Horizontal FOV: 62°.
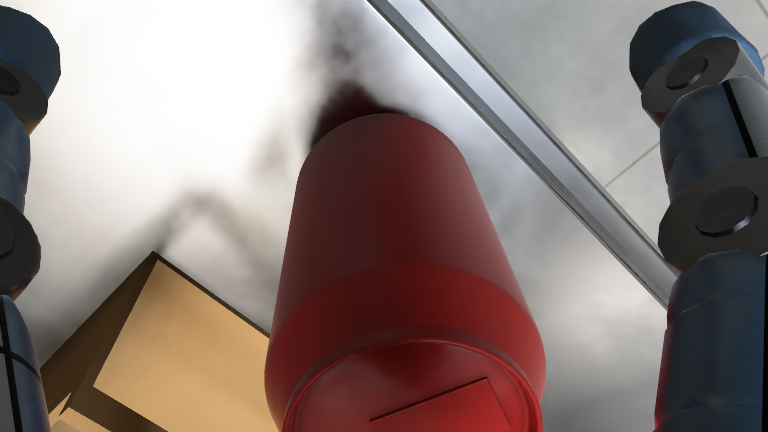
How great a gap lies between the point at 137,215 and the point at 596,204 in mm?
197

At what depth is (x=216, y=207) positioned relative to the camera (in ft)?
0.750

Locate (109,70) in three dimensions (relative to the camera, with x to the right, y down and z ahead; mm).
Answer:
(-88, -47, 205)

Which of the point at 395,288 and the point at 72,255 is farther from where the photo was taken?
the point at 72,255

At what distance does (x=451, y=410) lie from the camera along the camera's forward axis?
0.120m

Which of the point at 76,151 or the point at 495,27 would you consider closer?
the point at 76,151

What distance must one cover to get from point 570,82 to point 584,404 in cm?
91.9

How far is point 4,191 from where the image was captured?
0.221 ft

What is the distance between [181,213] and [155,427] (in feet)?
0.256

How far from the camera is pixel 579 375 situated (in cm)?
27.3

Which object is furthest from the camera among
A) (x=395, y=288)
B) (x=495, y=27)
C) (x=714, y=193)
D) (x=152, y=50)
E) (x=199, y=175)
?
(x=495, y=27)

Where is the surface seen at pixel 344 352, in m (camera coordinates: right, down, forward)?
(-0.007, 0.024, 0.112)

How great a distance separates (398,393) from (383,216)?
3.9cm

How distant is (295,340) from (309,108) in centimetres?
11.0

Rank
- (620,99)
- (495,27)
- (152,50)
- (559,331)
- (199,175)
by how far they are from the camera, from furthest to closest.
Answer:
(620,99), (495,27), (559,331), (199,175), (152,50)

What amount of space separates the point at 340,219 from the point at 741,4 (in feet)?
3.798

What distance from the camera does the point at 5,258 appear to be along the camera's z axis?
0.198ft

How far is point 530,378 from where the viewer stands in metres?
0.122

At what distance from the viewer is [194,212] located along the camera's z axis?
229mm

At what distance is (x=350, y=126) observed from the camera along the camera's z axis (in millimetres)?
198

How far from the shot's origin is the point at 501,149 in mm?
224

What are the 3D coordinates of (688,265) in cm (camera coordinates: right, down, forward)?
(3.0, 0.5, 6.2)

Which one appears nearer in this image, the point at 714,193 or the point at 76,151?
the point at 714,193
